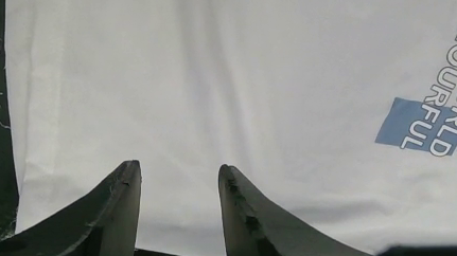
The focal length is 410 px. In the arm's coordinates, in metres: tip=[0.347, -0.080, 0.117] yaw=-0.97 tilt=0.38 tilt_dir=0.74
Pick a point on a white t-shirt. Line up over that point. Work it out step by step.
White t-shirt: pixel (187, 39)
Spot straight below the gripper: (191, 69)
Error right in the picture ≈ -0.003 m
Error up in the picture ≈ 0.018 m
Picture right, in the arm's axes = (cos(yaw), sin(yaw)) = (cos(-0.97), sin(-0.97)) = (0.565, -0.825)
Picture up, in the arm's axes = (-sin(yaw), cos(yaw)) = (0.825, 0.565)
Move = error right × picture right + error up × picture up = -0.003 × (0.565, -0.825) + 0.018 × (0.825, 0.565) = (0.013, 0.013) m
New position = tip + move = (0.347, -0.080) + (0.013, 0.013) = (0.360, -0.067) m
Length of the move = √(0.013² + 0.013²) = 0.018 m
Lined up before moving (within 0.02 m)? 0.018 < 0.02, so yes
